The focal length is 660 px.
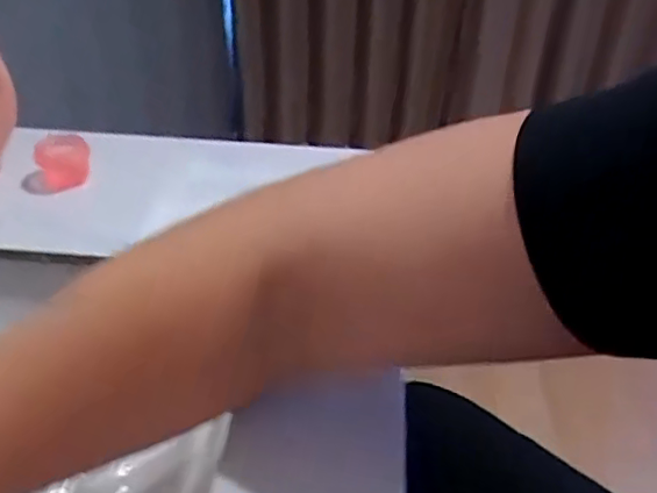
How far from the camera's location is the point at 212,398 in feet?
1.040

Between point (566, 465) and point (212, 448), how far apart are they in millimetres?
417

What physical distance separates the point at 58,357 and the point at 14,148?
325 millimetres

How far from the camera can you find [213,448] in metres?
0.385

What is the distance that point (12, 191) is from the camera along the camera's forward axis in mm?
527

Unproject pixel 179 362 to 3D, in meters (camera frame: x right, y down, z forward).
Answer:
(-0.070, 0.054, 0.309)

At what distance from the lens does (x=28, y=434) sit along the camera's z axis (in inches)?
12.02

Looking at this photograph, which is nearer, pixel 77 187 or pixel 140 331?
pixel 140 331

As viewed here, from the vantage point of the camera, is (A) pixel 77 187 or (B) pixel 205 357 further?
(A) pixel 77 187

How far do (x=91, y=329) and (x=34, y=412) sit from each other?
47 mm

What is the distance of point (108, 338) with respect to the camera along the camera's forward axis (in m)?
0.304

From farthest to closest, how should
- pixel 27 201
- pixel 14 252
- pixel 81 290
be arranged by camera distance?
pixel 27 201 > pixel 14 252 > pixel 81 290

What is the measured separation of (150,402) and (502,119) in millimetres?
205

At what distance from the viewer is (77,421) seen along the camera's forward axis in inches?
12.17

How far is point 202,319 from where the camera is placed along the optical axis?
0.301 metres

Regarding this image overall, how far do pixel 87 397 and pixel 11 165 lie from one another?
1.026ft

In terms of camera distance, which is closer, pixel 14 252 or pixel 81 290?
pixel 81 290

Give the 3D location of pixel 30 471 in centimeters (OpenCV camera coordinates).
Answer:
(-13.9, 10.5, 30.7)

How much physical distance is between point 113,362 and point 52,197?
262 millimetres

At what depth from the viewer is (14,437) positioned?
30.4 centimetres

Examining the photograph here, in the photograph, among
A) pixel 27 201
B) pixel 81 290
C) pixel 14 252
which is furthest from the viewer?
pixel 27 201

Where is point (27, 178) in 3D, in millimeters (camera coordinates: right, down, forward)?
(-244, -55, 534)

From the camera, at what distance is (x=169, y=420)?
31.7 cm
